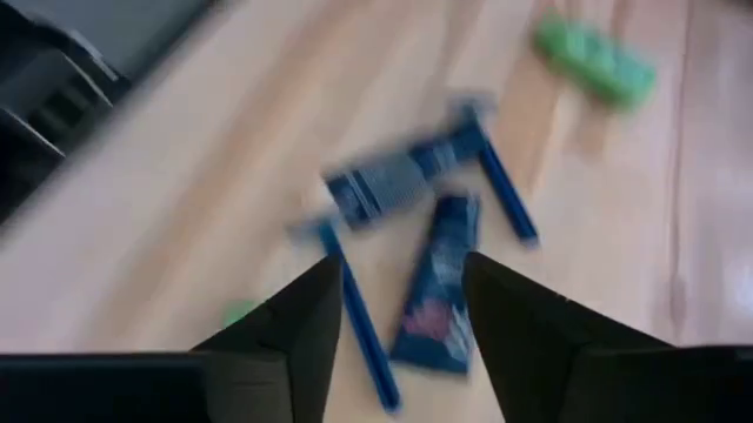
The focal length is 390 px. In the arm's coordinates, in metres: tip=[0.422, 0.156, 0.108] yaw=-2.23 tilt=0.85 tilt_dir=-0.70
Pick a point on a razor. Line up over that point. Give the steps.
Razor: pixel (359, 335)
Where the gripper would land: (383, 340)
Error right in the image: about -0.013 m
Error up in the image: about 0.002 m
Image right, in the arm's axes = (cos(yaw), sin(yaw)) = (cos(-2.23), sin(-2.23)) = (-0.612, -0.790)
Image up, in the arm's axes = (-sin(yaw), cos(yaw)) = (0.790, -0.612)
Move = error right * image right + error up * image up = -0.013 * (-0.612, -0.790) + 0.002 * (0.790, -0.612) = (0.010, 0.009) m
Target = tip + move = (0.422, 0.156) + (0.010, 0.009) = (0.432, 0.165) m
Distance to move = sqrt(0.010^2 + 0.009^2) = 0.013 m
Lined up before moving (within 0.02 m)? 0.013 < 0.02, so yes
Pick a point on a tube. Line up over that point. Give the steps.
Tube: pixel (432, 295)
Where the gripper would land: (383, 340)
Error right in the image: about 0.026 m
Error up in the image: about 0.023 m
Image right, in the arm's axes = (cos(yaw), sin(yaw)) = (cos(-2.23), sin(-2.23)) = (-0.612, -0.790)
Image up, in the arm's axes = (-sin(yaw), cos(yaw)) = (0.790, -0.612)
Move = error right * image right + error up * image up = 0.026 * (-0.612, -0.790) + 0.023 * (0.790, -0.612) = (0.002, -0.035) m
Target = tip + move = (0.422, 0.156) + (0.002, -0.035) = (0.424, 0.121) m
Distance to move = sqrt(0.002^2 + (-0.035)^2) = 0.035 m
Lined up before moving (within 0.02 m)? 0.035 >= 0.02, so no
